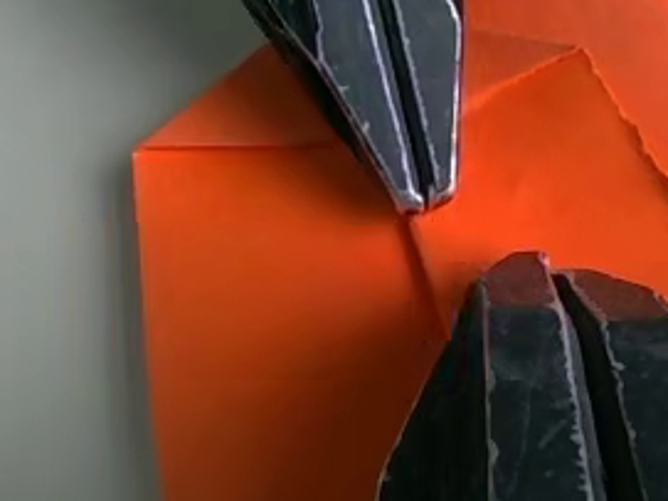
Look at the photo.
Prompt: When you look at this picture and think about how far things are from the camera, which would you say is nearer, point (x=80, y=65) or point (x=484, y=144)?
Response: point (x=484, y=144)

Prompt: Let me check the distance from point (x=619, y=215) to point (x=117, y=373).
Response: 6.1 cm

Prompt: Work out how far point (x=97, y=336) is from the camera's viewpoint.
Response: 11.9 cm

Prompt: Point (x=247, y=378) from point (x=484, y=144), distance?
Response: 4.0 cm

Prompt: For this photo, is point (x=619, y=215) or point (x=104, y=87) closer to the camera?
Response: point (x=619, y=215)

